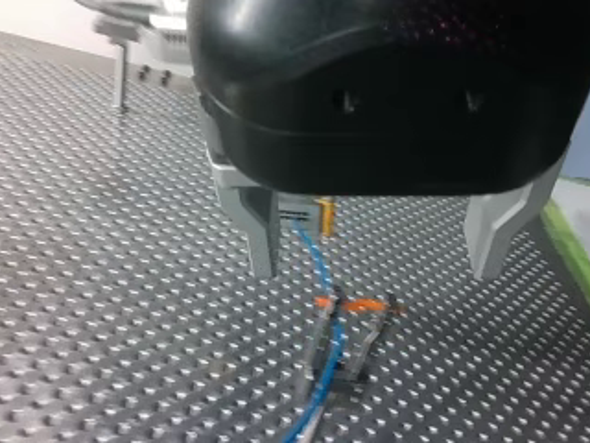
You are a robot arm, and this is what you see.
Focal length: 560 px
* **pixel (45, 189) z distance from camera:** 53.0 centimeters.
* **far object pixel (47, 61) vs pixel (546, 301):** Pixel (47, 61).
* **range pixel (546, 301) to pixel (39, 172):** 51.9 centimeters.
